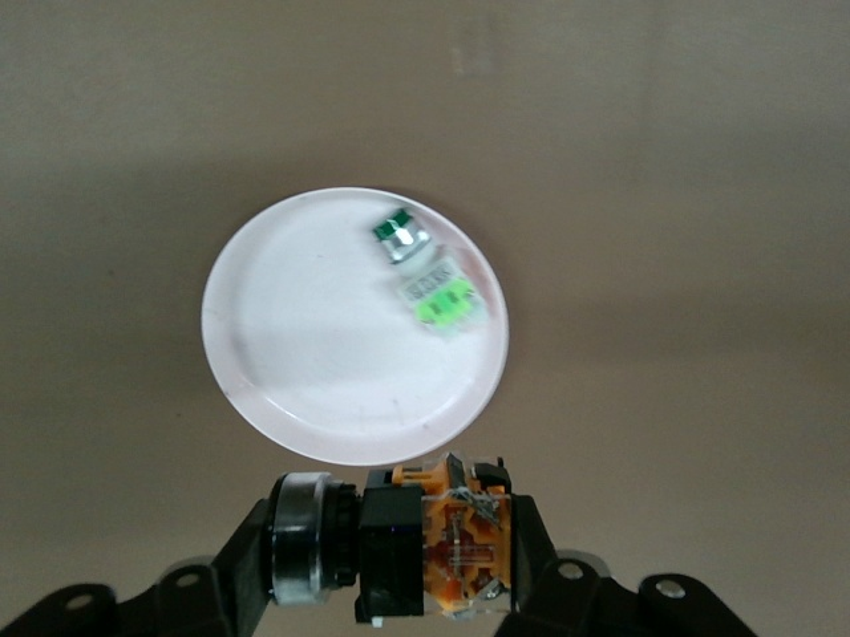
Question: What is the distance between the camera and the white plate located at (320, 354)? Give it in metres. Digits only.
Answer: 0.337

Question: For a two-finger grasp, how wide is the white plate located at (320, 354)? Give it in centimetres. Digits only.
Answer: 18.6

